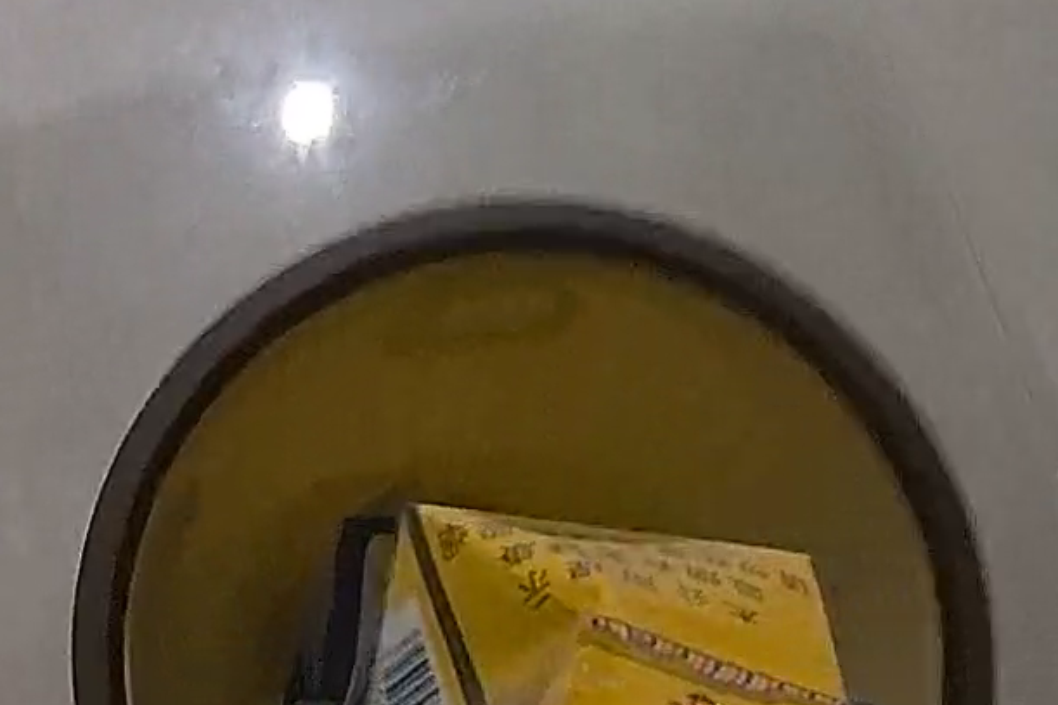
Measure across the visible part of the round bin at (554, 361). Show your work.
Real size ≈ 23.7 cm
Edges: (101, 492), (958, 492)
Size in the image = 958 - 101 = 857 px
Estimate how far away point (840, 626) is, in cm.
42.2
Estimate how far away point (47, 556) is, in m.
0.56
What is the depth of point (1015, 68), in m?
0.73
